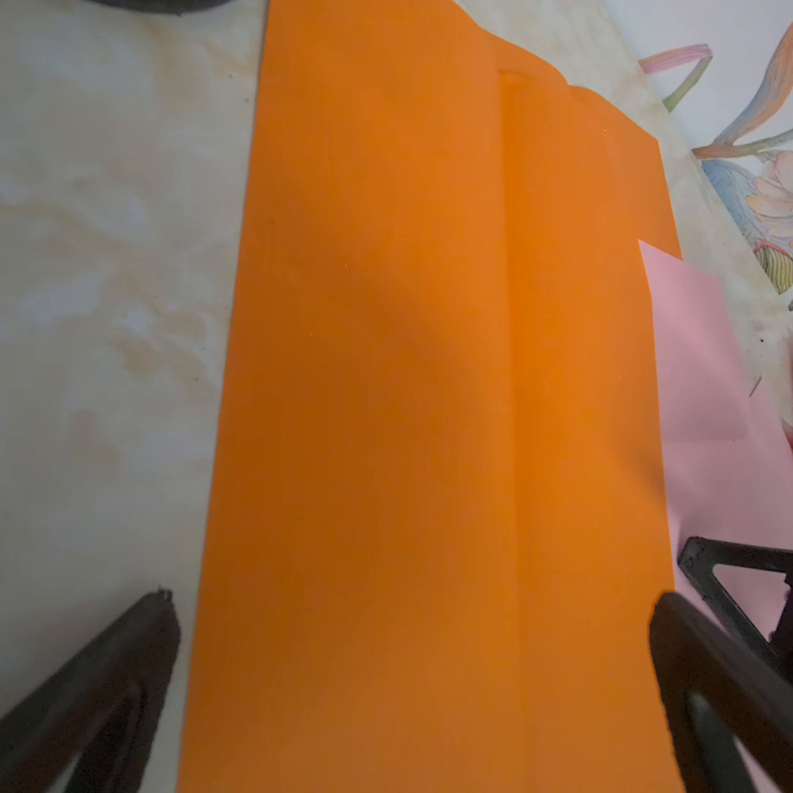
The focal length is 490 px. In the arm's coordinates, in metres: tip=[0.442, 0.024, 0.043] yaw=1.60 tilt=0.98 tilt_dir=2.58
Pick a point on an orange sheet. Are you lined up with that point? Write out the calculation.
Orange sheet: pixel (437, 547)
Where the gripper would land, going straight down: (334, 601)
Gap right in the picture ≈ 0.034 m
Gap up in the picture ≈ 0.010 m
Picture right, in the arm's axes = (cos(yaw), sin(yaw)) = (cos(1.60), sin(1.60)) = (-0.029, 1.000)
Picture up, in the arm's axes = (-sin(yaw), cos(yaw)) = (-1.000, -0.029)
Move = gap right × picture right + gap up × picture up = 0.034 × (-0.029, 1.000) + 0.010 × (-1.000, -0.029) = (-0.011, 0.034) m
New position = tip + move = (0.442, 0.024) + (-0.011, 0.034) = (0.431, 0.058) m
Distance to move = √((-0.011)² + 0.034²) = 0.036 m
Lined up (within 0.02 m)? 0.036 ≥ 0.02, so no
